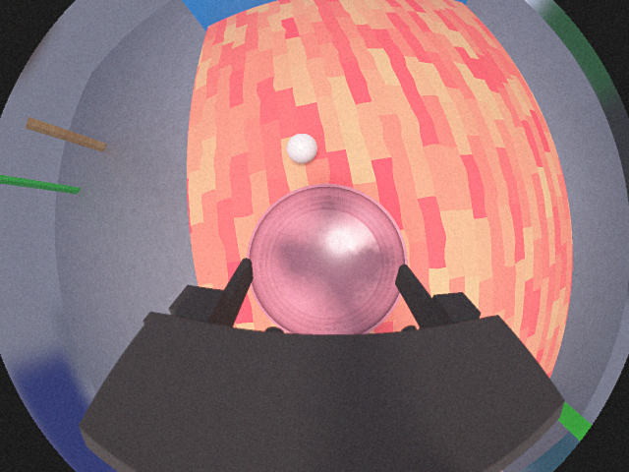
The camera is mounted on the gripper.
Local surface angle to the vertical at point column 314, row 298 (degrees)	90
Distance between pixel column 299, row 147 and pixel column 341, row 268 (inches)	5.1
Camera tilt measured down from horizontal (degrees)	82
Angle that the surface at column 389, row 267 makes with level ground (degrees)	28
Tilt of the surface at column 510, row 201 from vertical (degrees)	90
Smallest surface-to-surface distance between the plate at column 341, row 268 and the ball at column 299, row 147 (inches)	1.1
